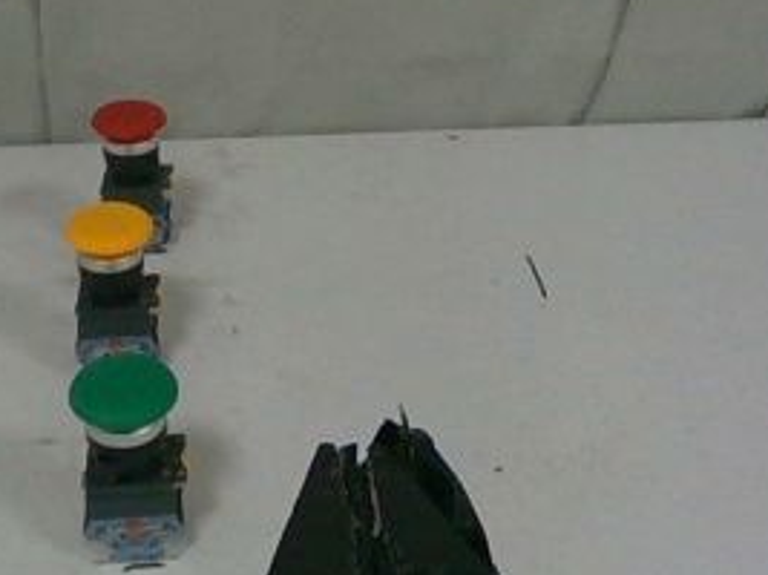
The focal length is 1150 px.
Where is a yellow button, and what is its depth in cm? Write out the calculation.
Pixel: (107, 231)
Opposite edges: (67, 231), (151, 231)
Size in the image = 151 - 67 = 84 px
Real size ≈ 3.6 cm
Depth = focal length * real size / size in the image = 1150 * 3.6 / 84 = 49.3 cm
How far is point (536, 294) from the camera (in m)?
0.574
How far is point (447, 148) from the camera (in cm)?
70.5
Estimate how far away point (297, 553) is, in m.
0.086
